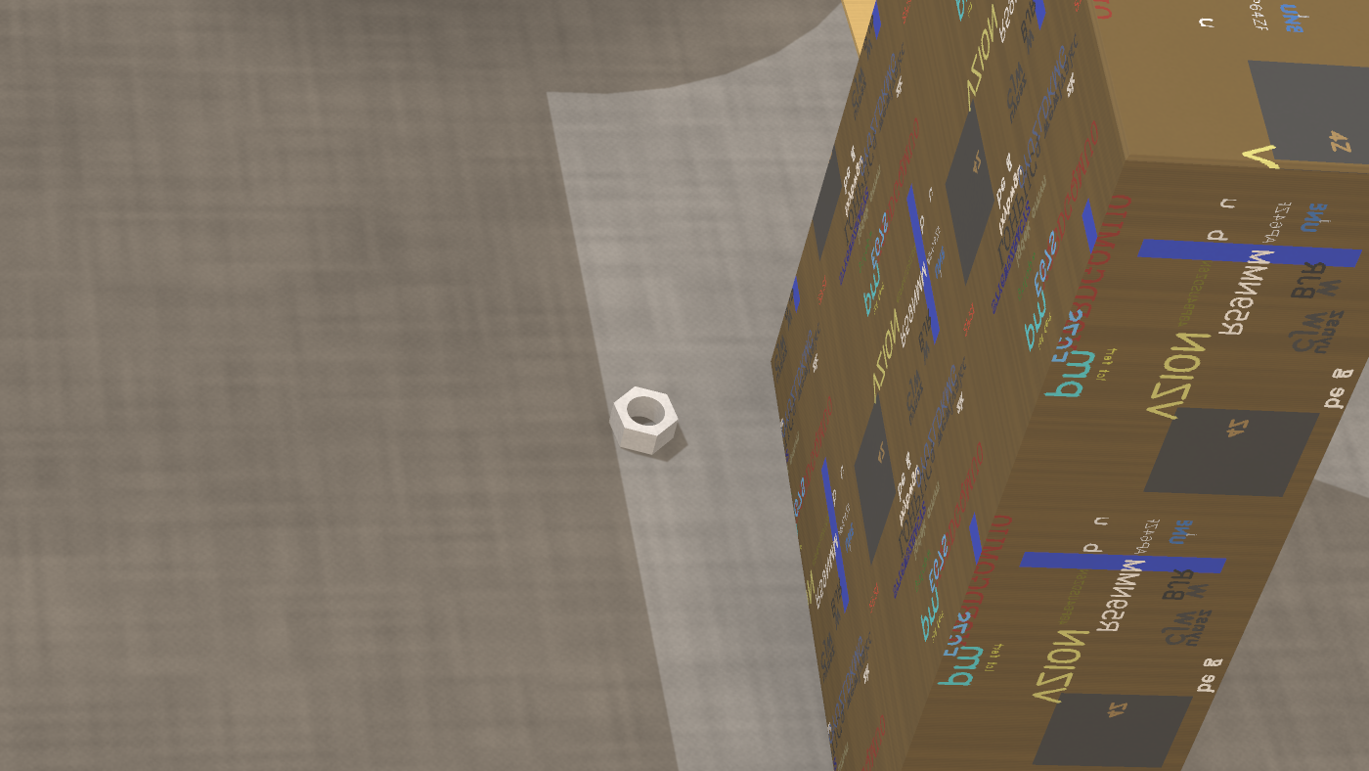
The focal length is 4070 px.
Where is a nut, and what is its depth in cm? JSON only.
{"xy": [648, 409], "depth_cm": 90.9}
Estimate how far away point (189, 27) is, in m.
0.97
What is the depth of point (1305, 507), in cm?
92.9
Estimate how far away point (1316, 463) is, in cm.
74.0
